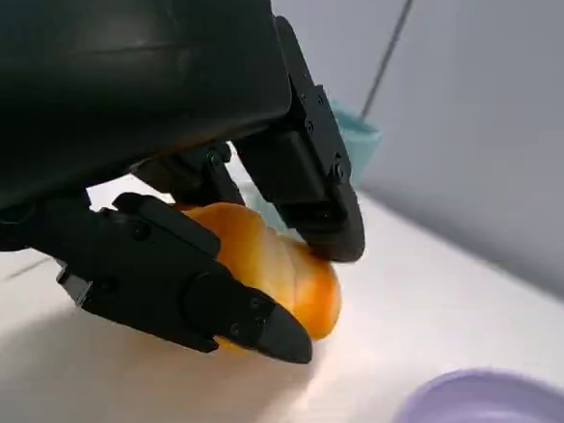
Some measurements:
1. What is the direct line distance between the point at (118, 307) and the point at (177, 402) in inches? Digits only.
3.9
2. How far is the point at (382, 356) located from the point at (434, 397) in inches? Digits only.
2.2
3. I'd like to know the distance between the point at (357, 292) and the point at (108, 408). [inches] Digits only.
6.5
4. In this picture, how far from the camera is the point at (406, 284) in inches? Digits only.
11.2
5. How much distance separates the camera from the point at (177, 402) in inches? Digits only.
6.2
